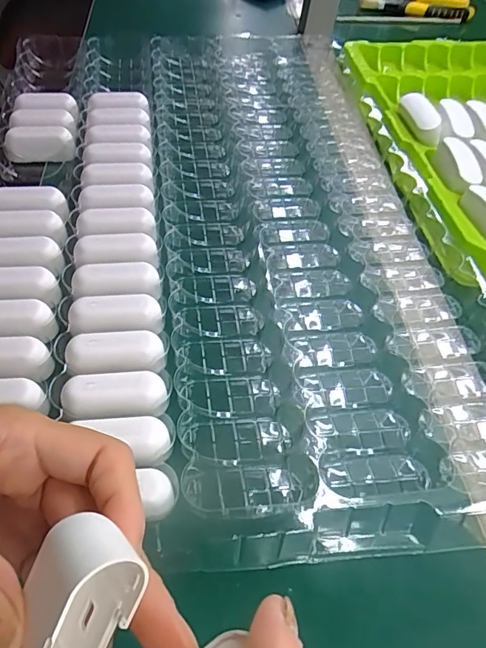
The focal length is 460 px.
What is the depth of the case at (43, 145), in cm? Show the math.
Endpoints: (3, 144), (75, 144)
Actual span ≈ 7.0 cm
Apparent span = 75 - 3 = 72 px
Distance = focal length × actual span / apparent span = 460 × 7.0 / 72 = 44.7 cm
